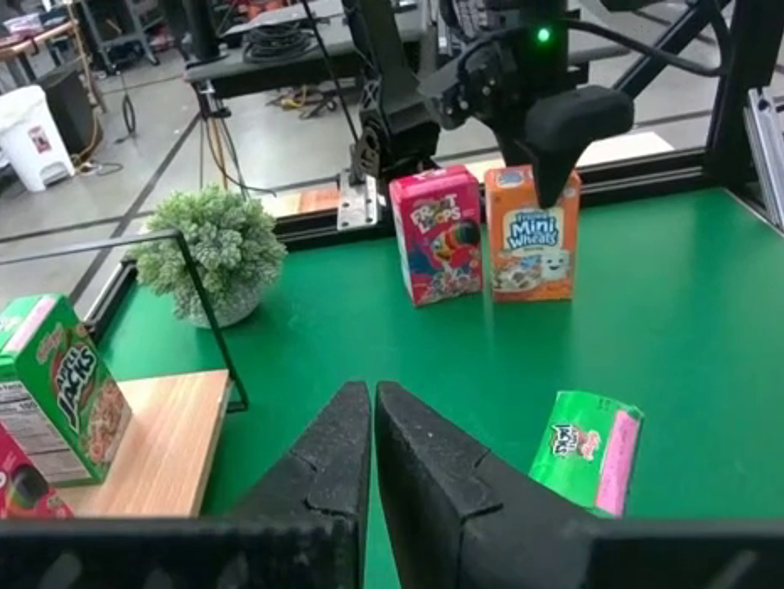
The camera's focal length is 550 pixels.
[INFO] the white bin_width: 0.358m
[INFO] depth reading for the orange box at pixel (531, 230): 0.469m
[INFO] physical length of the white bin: 0.612m
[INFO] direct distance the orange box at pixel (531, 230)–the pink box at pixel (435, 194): 0.088m
